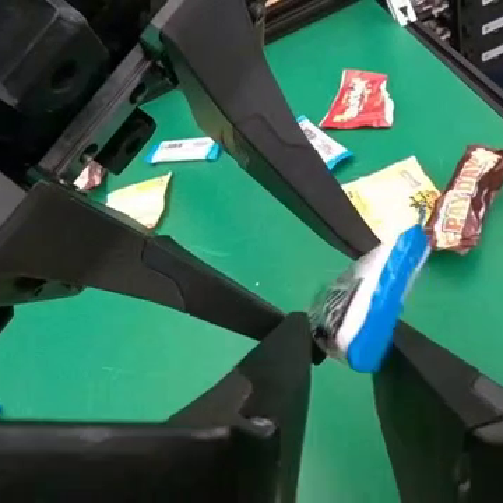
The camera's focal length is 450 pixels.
**Question:** Find the true width of the brown candy.
Options: 0.018 metres | 0.031 metres | 0.053 metres | 0.092 metres
**Answer:** 0.031 metres

